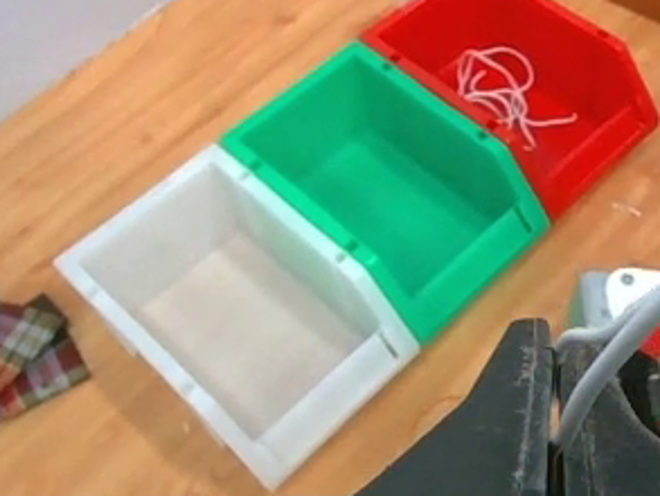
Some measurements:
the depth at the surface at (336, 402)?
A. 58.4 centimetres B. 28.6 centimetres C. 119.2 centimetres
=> A.
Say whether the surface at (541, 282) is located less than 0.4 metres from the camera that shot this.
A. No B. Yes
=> A.
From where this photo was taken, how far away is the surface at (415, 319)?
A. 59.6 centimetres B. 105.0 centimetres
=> A.
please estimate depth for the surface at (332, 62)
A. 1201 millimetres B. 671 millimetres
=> B.
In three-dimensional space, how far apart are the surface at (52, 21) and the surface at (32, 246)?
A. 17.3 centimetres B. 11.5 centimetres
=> A.
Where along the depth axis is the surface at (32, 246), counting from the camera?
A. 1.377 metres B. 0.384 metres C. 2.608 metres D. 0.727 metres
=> D.
